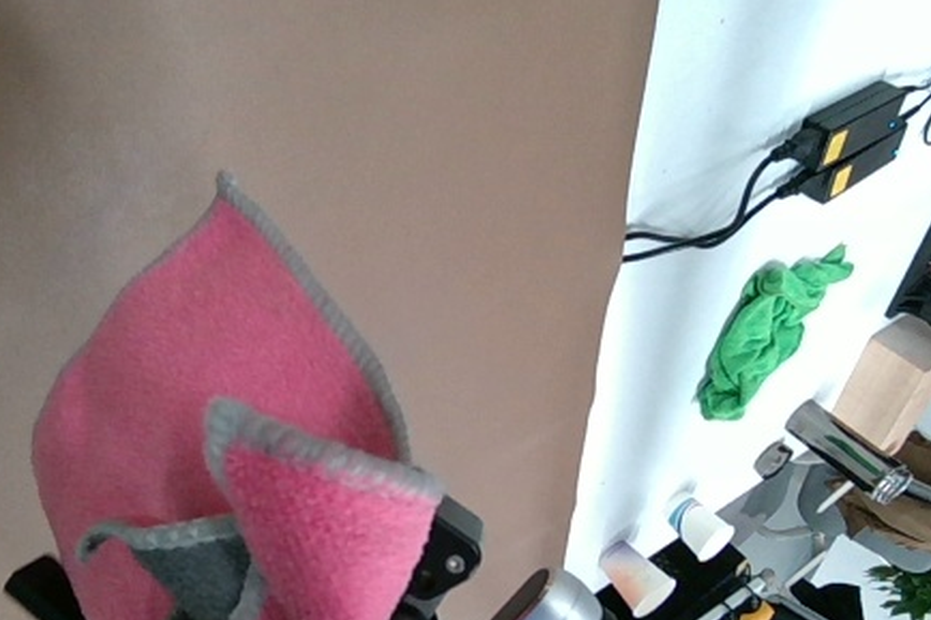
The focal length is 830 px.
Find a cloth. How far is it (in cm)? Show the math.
Location: (764, 327)
Edge pixels: (702, 415), (810, 261)
Size in the image = √((810 − 702)² + (415 − 261)²) = 188 px
True size ≈ 21.1 cm
Depth = focal length × true size / size in the image = 830 × 21.1 / 188 = 93.2 cm
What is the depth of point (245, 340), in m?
0.161
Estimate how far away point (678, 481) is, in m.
1.129
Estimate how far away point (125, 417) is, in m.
0.169
